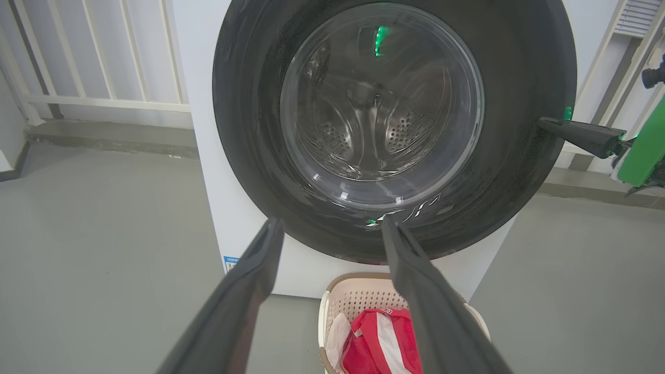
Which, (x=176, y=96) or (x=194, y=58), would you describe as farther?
(x=176, y=96)

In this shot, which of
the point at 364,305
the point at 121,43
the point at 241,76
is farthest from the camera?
the point at 121,43

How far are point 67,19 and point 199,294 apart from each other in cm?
134.1

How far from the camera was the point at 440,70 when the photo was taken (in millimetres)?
365

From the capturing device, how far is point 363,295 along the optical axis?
546mm

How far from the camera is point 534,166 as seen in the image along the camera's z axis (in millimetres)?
354

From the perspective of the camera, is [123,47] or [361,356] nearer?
[361,356]

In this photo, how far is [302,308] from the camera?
60.3 centimetres

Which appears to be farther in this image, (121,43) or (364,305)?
(121,43)

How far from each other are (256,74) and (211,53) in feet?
0.25

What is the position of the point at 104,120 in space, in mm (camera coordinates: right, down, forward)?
(-1221, -323, 1325)

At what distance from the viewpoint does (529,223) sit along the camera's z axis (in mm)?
992

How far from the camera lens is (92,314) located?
552 mm

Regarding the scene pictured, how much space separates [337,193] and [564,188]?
1.38 metres

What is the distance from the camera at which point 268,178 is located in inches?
16.89

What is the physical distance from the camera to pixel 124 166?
3.819ft

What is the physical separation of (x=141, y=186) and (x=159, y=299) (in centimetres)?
61.7

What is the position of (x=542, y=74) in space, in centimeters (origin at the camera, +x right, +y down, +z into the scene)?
(26.2, -13.2, 30.5)

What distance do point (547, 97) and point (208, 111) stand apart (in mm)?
484

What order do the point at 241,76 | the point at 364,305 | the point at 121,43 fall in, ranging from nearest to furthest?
the point at 241,76 < the point at 364,305 < the point at 121,43

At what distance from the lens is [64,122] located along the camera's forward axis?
1.33m

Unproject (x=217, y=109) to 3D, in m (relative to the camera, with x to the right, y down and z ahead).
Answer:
(-0.168, -0.105, 0.373)

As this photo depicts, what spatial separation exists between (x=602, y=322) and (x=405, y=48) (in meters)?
0.85
